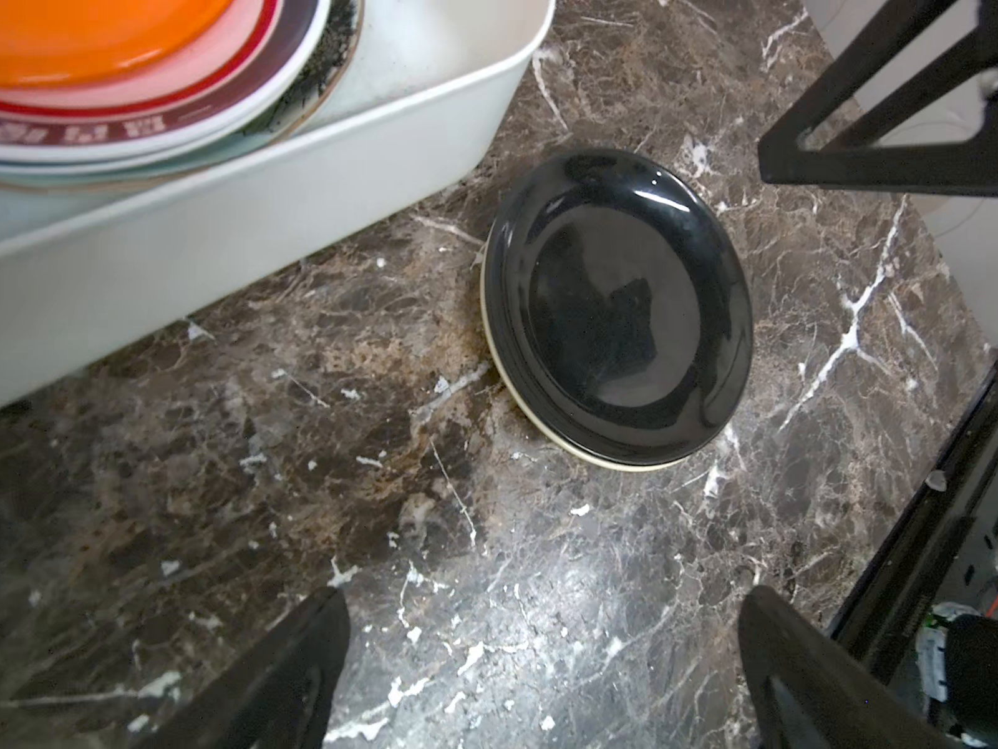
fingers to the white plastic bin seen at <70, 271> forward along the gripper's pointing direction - 38 mm
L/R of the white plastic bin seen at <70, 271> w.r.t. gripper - left
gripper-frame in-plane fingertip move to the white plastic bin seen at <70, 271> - 110 mm left; 63 mm up
